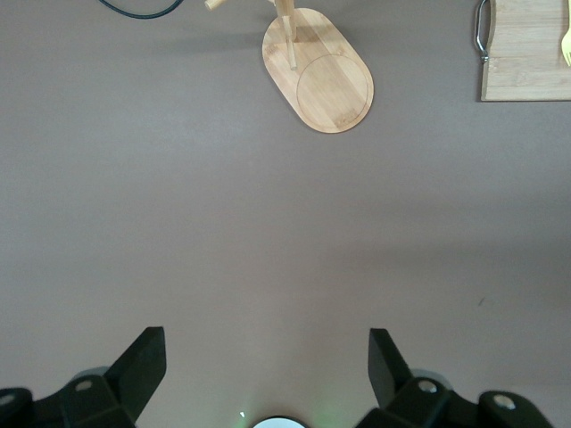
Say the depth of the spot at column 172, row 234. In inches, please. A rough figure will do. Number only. 25
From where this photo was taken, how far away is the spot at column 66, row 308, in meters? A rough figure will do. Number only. 0.68
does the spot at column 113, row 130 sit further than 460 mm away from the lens yes
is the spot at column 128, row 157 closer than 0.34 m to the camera no
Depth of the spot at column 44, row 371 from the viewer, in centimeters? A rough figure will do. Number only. 70
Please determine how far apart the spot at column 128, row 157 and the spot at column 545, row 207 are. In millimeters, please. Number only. 750
